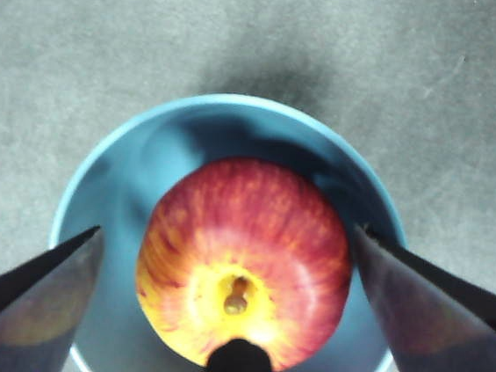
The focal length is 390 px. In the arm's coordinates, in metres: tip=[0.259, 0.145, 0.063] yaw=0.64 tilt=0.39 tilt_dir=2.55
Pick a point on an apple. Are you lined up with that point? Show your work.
Apple: pixel (243, 261)
Where the gripper would land: (233, 236)
Offset right in the image ≈ 0.004 m
Offset up in the image ≈ -0.004 m
Image right, in the arm's axes = (cos(yaw), sin(yaw)) = (cos(0.64), sin(0.64)) = (0.802, 0.597)
Image up, in the arm's axes = (-sin(yaw), cos(yaw)) = (-0.597, 0.802)
Move = offset right × image right + offset up × image up = 0.004 × (0.802, 0.597) + (-0.004) × (-0.597, 0.802) = (0.006, -0.001) m
Goal = tip + move = (0.259, 0.145) + (0.006, -0.001) = (0.265, 0.144) m
Distance to move = √(0.006² + (-0.001)²) = 0.006 m
Lined up (within 0.02 m)? 0.006 < 0.02, so yes
